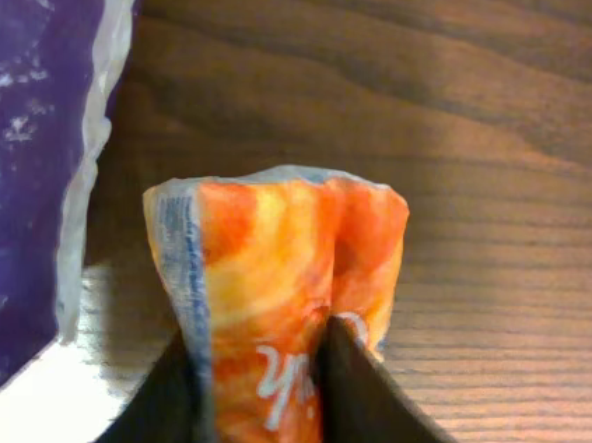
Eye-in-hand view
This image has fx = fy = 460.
[request] to reach the packet seen at (276, 241) the gripper should move how much each direction in its frame
(in metres) Return JSON. Use signs: + is right and up and forward.
[reply] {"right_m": 0.004, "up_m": 0.034, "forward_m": -0.007}
